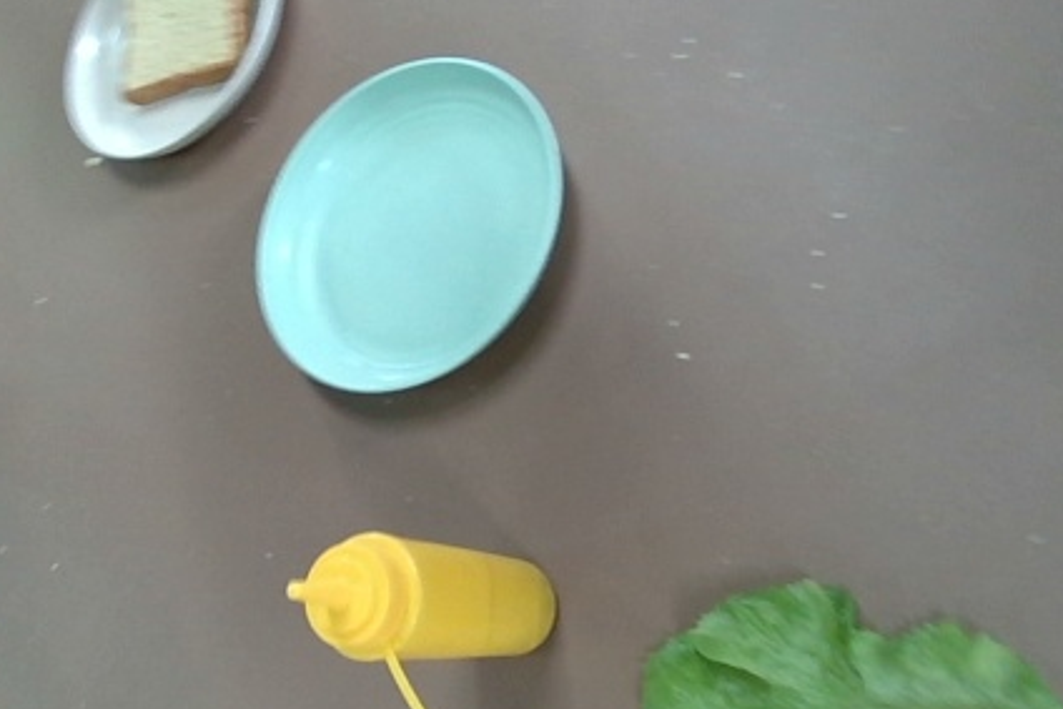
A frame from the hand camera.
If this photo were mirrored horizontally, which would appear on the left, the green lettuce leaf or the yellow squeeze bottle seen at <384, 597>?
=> the green lettuce leaf
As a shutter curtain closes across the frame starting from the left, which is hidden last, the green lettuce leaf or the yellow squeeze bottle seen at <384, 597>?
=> the green lettuce leaf
